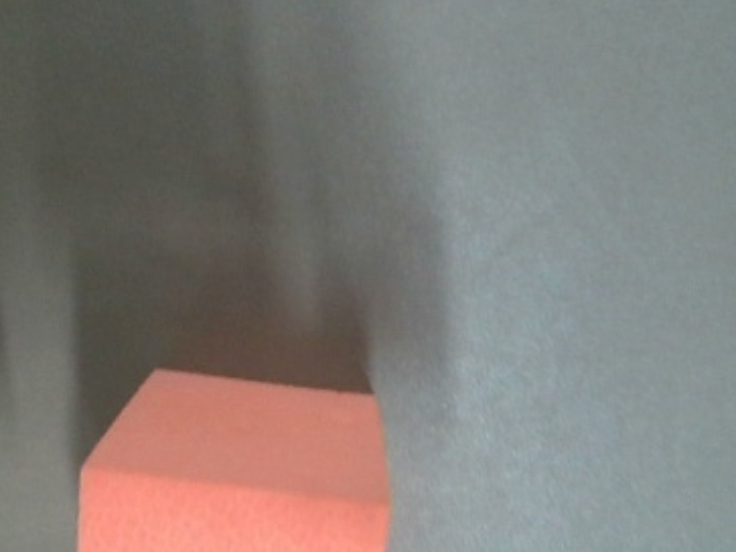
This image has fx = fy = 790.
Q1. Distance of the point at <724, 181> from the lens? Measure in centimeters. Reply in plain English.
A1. The camera is separated from the point at <724, 181> by 19.8 cm.

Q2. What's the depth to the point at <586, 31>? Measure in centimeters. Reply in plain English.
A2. Looking through the camera, the point at <586, 31> is about 19.0 cm away.

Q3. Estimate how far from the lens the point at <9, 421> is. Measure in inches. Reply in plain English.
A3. In camera coordinates, the point at <9, 421> has a depth of 7.8 in.

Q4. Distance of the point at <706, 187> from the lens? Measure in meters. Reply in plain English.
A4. Relative to the camera, the point at <706, 187> sits at a depth of 0.198 m.

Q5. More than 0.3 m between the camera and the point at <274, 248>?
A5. No.

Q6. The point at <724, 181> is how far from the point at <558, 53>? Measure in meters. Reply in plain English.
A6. From the point at <558, 53> to the point at <724, 181> it is 0.050 m.

